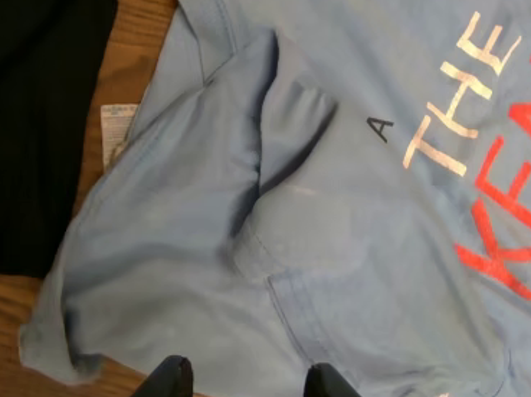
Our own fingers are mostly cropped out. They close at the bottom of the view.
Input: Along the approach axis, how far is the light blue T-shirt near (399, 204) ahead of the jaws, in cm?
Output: About 14.8 cm.
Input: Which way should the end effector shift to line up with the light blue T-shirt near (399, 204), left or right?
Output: Right!
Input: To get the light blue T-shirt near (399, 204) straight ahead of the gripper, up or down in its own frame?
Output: Down.
